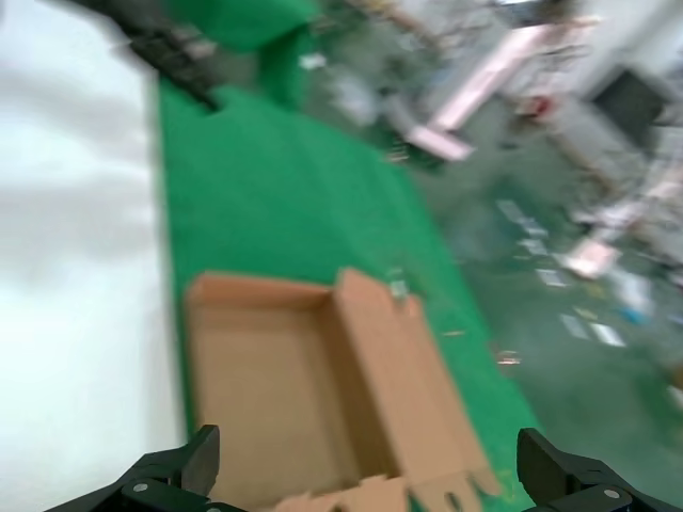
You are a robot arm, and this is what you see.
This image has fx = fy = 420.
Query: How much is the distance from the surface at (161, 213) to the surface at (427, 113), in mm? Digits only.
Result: 2869
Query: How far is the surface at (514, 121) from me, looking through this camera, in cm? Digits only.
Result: 595.9
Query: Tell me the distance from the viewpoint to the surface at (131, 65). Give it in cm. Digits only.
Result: 64.3
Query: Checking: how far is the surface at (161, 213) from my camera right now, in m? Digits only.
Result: 0.499
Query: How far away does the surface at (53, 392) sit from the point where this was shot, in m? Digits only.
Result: 0.322
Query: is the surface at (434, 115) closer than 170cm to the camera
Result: No.
